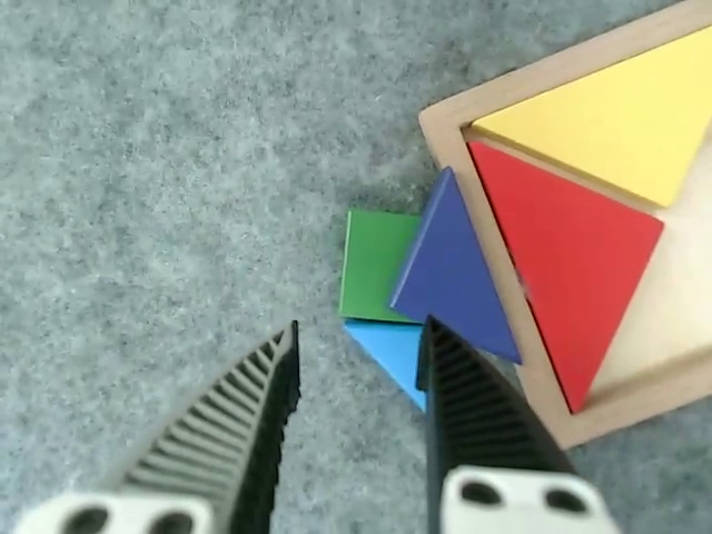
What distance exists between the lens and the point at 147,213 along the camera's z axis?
0.183m

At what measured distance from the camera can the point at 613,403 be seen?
156 mm

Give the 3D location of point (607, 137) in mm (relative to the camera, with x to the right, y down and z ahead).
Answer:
(81, -39, 155)

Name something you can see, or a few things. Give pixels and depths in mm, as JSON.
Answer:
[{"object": "green square", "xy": [373, 265], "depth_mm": 160}, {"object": "light blue triangle", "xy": [389, 354], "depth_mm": 162}, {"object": "dark blue triangle", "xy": [451, 267], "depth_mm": 154}]

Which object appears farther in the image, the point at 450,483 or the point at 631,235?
the point at 631,235

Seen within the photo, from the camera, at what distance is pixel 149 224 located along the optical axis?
183 mm

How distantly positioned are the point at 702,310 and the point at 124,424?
0.644ft

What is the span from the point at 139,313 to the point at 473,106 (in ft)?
0.439

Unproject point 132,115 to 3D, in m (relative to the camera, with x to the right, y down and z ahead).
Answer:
(-0.077, -0.054, 0.186)

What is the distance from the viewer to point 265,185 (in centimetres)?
17.9

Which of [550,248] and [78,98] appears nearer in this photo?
[550,248]

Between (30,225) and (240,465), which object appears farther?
(30,225)

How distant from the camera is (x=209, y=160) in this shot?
18.2cm

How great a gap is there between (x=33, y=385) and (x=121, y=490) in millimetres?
131

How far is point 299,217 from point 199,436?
99 mm

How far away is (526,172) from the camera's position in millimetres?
158

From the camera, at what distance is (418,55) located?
0.573 ft

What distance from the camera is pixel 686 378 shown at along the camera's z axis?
0.154 m
